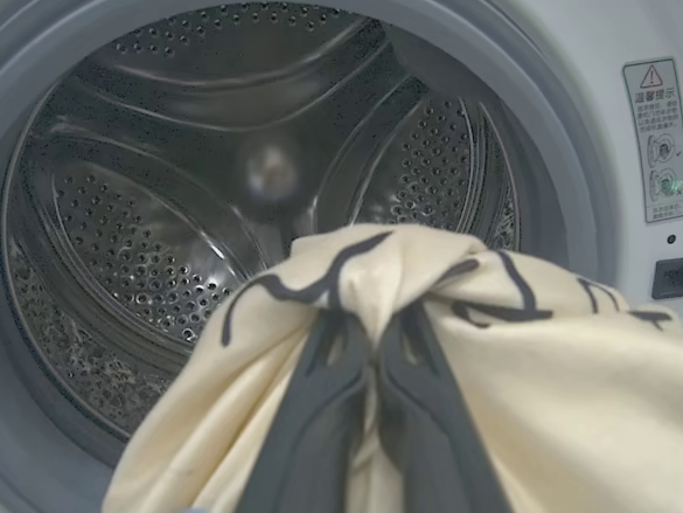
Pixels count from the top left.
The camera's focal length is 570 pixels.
In the real scene, pixel (621, 245) and pixel (130, 261) are separated by fifty centimetres, point to point.
The real-world distance between pixel (22, 462) and pixel (113, 304) is approximately thirty-seven centimetres.
The distance between the lens and pixel (130, 261) is sixty-three centimetres.
The distance from the camera to pixel (621, 245) is twenty-nine centimetres.
Pixel (113, 304) is at a depth of sixty-four centimetres.
